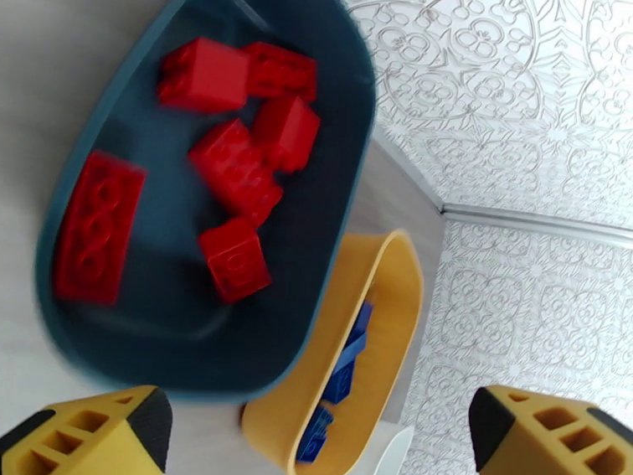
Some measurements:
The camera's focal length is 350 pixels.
What forward distance along the tool axis separates the fingertips from the blue brick at (338, 388)? Tell me briefly.
=> Around 18.2 cm to go.
Is the blue brick at (338, 388) on the left or right of the gripper as seen in the photo? Tell me briefly.
=> right
According to the camera on the gripper, do we move up or down to point at the red Lego brick at (96, 224)? Tell me briefly.
=> Up.
